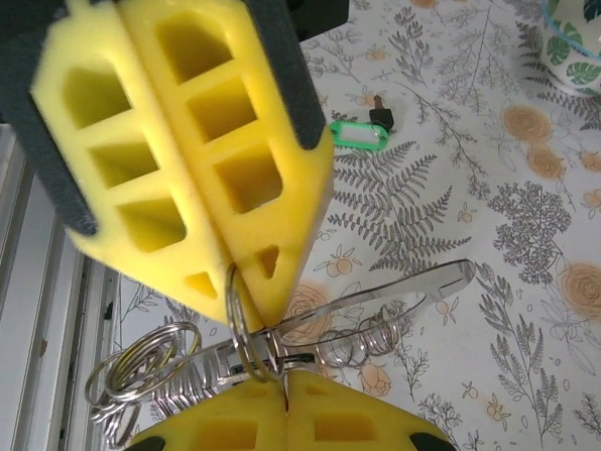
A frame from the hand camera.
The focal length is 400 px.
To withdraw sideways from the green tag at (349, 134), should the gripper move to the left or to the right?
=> Left.
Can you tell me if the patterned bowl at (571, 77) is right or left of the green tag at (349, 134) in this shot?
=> Right.
